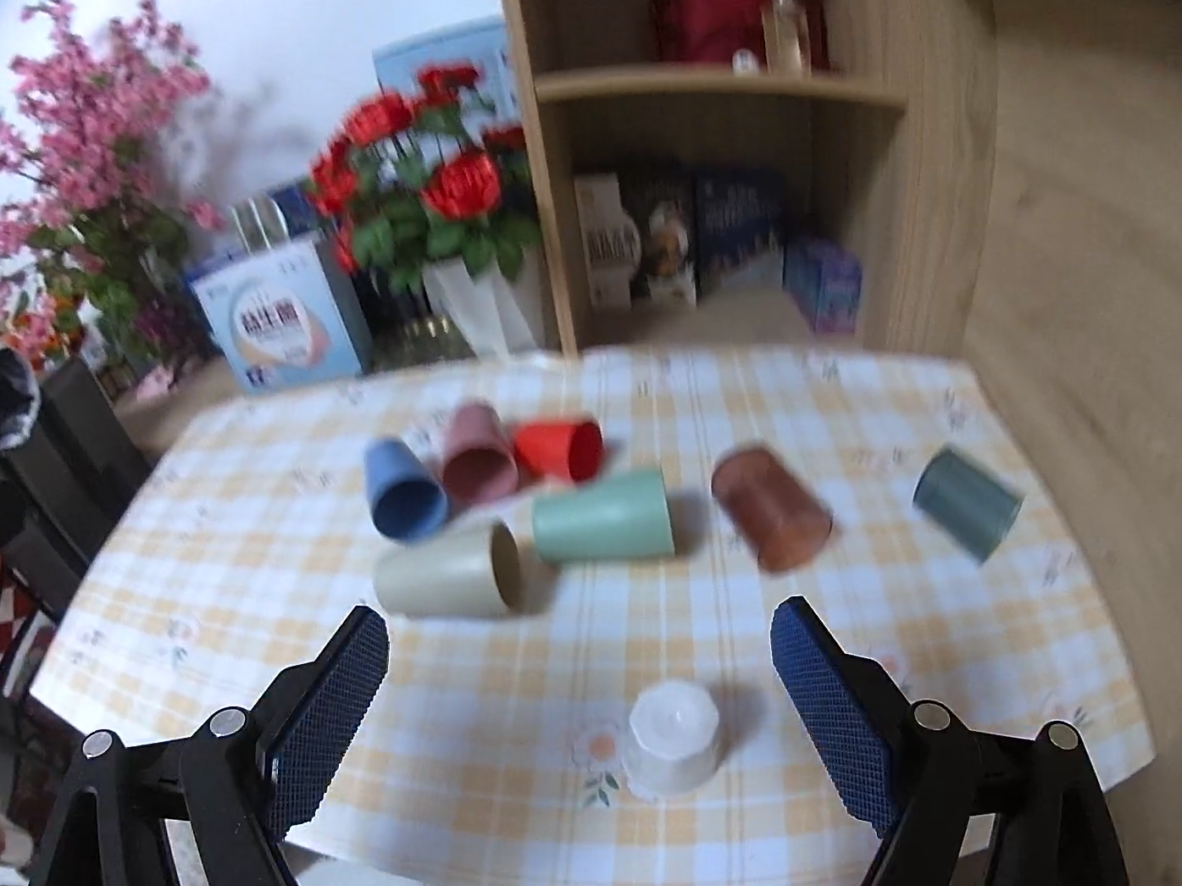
Report the point-to-point distance between the green cup located at 618,517 and the cloth located at 481,773. Use meters. Number only. Answer: 0.210
From this photo, how wide is the green cup located at 618,517, in meters? Number only. Answer: 0.060
Whats the length of the green cup located at 618,517
Use meters. Number only. Answer: 0.105
